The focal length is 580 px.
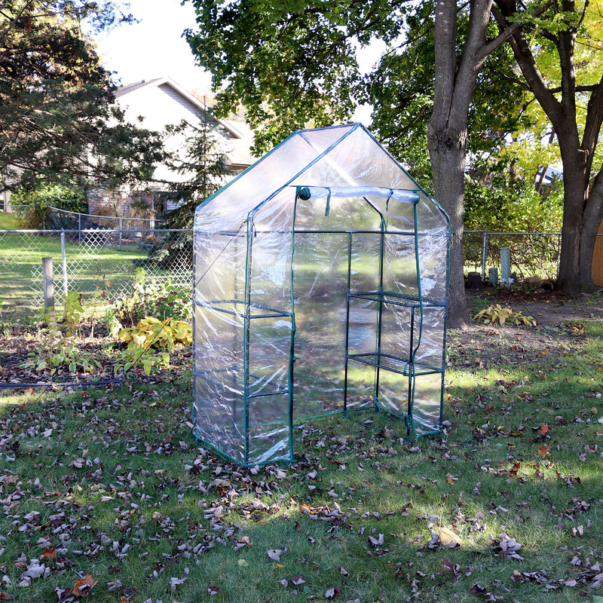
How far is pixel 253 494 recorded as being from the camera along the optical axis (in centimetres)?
420

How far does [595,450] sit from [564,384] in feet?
6.41

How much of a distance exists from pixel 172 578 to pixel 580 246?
1250 cm

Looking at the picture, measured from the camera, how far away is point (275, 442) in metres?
4.69

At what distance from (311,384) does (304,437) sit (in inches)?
25.4

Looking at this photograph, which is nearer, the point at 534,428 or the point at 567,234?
the point at 534,428

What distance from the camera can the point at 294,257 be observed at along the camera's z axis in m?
5.42

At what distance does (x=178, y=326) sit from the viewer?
7.85 metres

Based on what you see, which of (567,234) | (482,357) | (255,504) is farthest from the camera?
(567,234)

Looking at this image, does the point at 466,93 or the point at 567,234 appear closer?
the point at 466,93

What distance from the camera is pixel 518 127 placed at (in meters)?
13.6

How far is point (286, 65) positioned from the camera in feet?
40.6

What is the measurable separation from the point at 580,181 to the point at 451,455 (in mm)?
10260

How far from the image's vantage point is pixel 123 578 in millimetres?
3225

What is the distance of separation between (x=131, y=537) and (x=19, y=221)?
22.5 meters

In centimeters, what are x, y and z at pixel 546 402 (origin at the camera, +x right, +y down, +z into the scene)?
(265, 109, 623)

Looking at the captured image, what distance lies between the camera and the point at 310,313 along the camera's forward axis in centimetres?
564

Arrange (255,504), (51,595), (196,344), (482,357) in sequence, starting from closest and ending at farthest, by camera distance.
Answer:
(51,595)
(255,504)
(196,344)
(482,357)

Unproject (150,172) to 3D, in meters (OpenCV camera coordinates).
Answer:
(-3.20, -2.72, 12.23)

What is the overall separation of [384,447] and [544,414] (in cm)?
189

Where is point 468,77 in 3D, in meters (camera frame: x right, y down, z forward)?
(2.66, -3.57, 9.18)

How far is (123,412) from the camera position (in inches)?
226

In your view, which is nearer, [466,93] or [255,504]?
[255,504]
